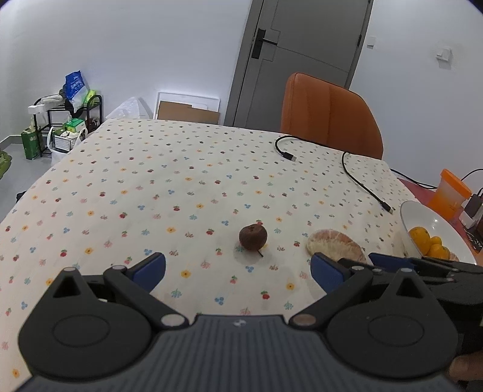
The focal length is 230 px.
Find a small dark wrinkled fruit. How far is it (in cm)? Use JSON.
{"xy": [253, 237], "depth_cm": 19.4}
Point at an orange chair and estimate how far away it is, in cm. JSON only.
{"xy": [329, 115], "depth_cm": 62.7}
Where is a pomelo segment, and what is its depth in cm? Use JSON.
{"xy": [335, 244], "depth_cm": 21.1}
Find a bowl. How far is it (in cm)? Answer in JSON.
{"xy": [423, 214], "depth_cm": 29.0}
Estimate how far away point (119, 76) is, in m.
1.277
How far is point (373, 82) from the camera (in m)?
1.159
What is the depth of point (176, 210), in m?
0.224
